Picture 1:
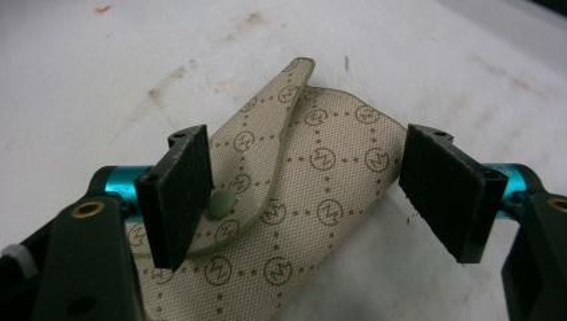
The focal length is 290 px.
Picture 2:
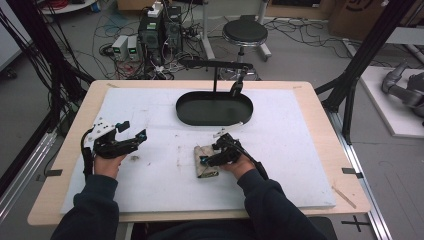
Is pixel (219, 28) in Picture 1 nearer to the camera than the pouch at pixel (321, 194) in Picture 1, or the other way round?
pouch at pixel (321, 194) in Picture 1
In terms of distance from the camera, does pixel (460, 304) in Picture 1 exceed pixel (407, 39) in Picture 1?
No.
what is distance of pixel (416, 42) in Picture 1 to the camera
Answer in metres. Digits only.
0.135
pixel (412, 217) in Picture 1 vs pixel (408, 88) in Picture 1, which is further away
pixel (408, 88) in Picture 1
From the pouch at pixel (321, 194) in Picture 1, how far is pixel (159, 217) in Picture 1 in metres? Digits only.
0.048
